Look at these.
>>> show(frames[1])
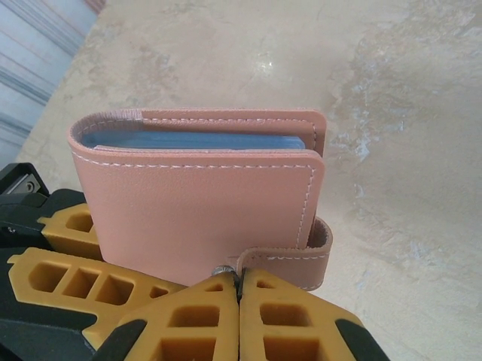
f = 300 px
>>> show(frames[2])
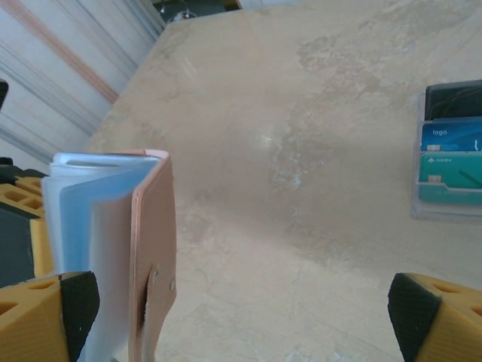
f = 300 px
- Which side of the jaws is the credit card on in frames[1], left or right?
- left
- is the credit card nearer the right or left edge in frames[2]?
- right
